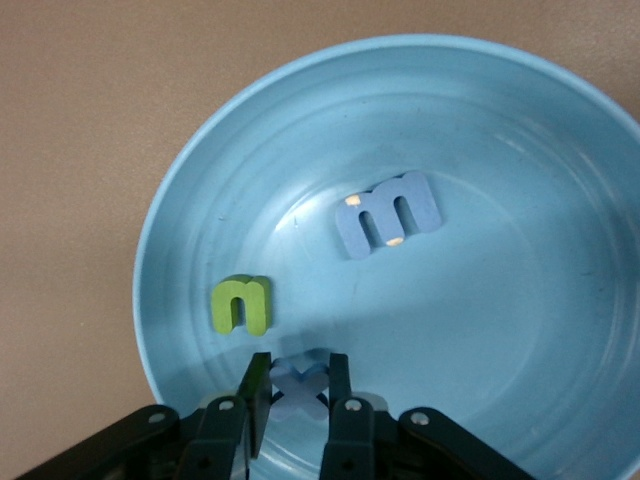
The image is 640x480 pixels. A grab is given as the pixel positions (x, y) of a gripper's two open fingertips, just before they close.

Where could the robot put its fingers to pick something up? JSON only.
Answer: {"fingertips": [[362, 156], [407, 266]]}

